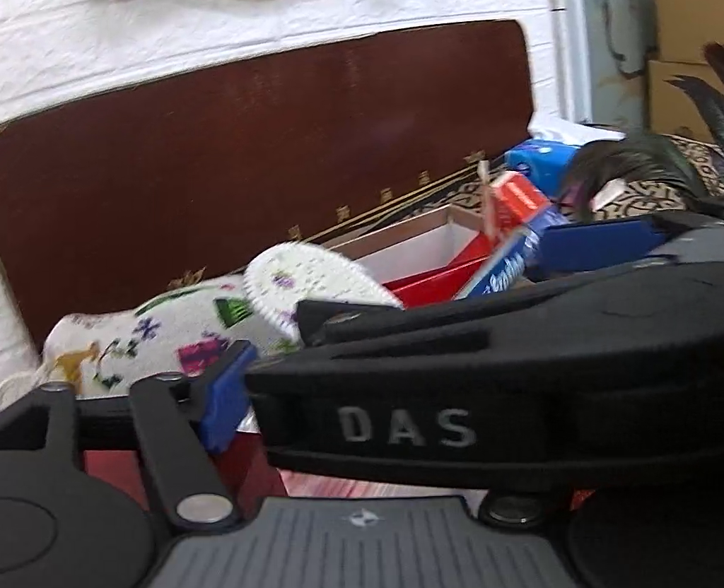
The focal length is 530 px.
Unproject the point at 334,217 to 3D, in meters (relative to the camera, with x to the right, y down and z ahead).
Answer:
(-0.032, -0.090, 0.626)

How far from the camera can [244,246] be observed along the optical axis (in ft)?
1.764

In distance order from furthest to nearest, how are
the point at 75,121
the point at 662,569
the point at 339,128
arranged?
1. the point at 339,128
2. the point at 75,121
3. the point at 662,569

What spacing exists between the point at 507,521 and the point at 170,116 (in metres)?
0.468

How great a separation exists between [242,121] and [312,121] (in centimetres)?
9.6

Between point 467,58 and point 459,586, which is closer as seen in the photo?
point 459,586

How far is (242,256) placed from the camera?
1.764ft

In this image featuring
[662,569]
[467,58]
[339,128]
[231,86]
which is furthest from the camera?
[467,58]

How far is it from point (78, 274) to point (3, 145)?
0.128 meters

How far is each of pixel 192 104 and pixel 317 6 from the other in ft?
0.711

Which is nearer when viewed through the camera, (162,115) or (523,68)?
(162,115)

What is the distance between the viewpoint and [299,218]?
58.7cm

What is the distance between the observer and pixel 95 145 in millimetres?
398

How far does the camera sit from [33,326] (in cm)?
38.8

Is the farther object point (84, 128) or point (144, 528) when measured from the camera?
point (84, 128)

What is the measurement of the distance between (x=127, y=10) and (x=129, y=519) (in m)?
0.472

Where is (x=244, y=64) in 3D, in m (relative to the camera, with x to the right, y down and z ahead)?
(-0.118, -0.227, 0.489)

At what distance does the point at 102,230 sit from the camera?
42.0cm

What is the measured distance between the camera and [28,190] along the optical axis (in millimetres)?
362

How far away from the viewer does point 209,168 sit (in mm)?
489

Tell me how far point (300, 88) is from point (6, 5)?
0.325 meters

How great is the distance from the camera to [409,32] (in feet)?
2.171

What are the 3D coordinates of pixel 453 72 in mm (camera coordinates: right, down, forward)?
(141, -334, 756)
